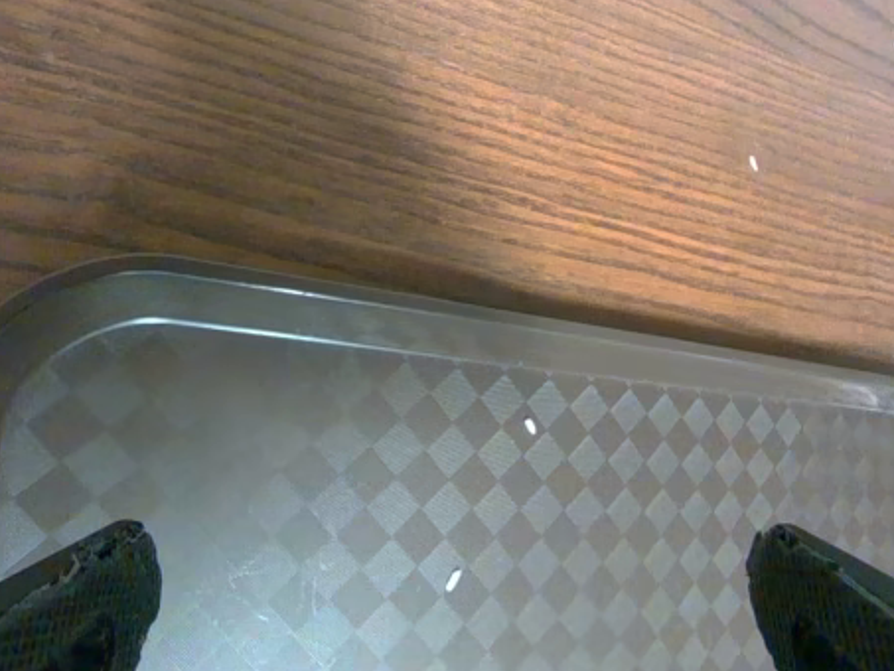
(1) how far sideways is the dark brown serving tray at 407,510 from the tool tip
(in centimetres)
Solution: Left by 1.3 centimetres.
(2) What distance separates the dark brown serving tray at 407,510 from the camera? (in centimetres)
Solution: 19.7 centimetres.
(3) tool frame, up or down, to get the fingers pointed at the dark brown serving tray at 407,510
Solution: Down.
